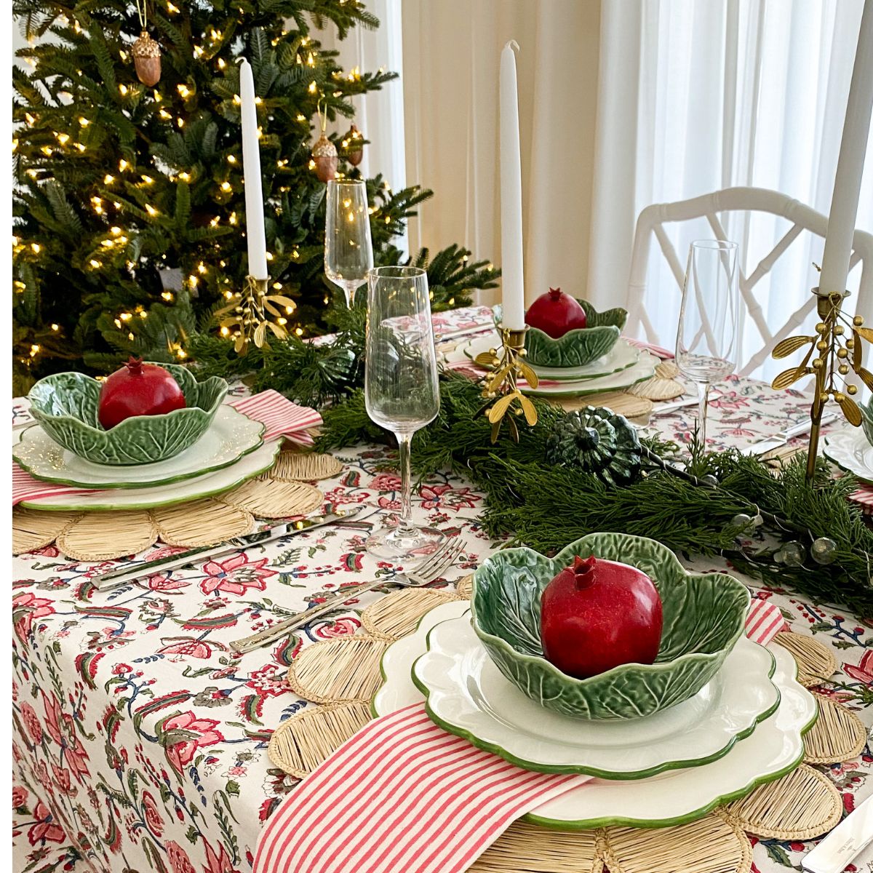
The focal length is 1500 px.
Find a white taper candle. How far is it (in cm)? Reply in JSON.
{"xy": [511, 196], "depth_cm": 135.4}
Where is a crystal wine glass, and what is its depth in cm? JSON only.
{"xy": [401, 388], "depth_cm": 122.1}
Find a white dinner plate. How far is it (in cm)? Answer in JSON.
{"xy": [655, 790], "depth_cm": 94.4}
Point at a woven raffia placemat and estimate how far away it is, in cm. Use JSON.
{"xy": [180, 519], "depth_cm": 131.0}
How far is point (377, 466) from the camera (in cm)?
144.6
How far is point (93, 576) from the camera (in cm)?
121.7
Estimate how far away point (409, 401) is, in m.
1.23
